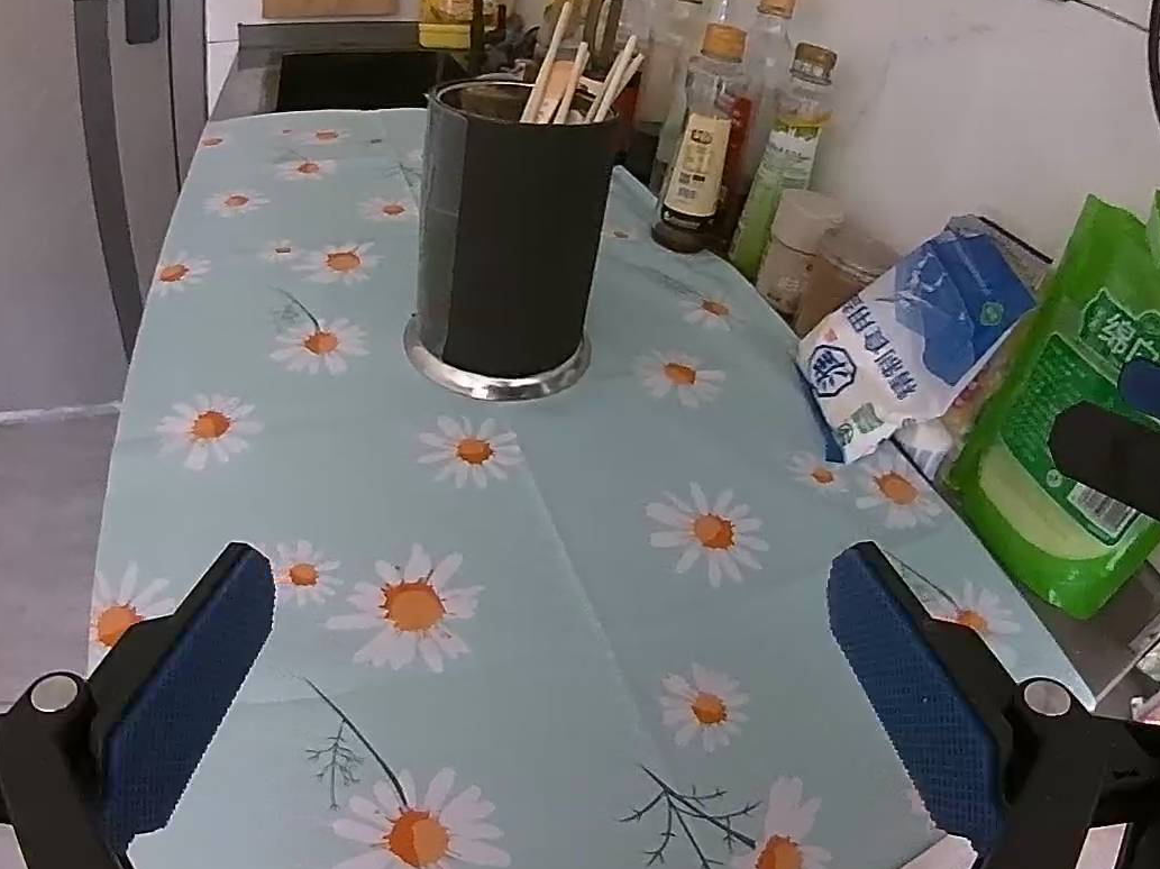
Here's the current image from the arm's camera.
If the robot was trying to centre the blue-white bag seen at [911, 339], did its aim overshoot to the left?
yes
Sliding the camera sideways to get the blue-white bag seen at [911, 339] out of the shot quickest, which way should it move, left or right?
left
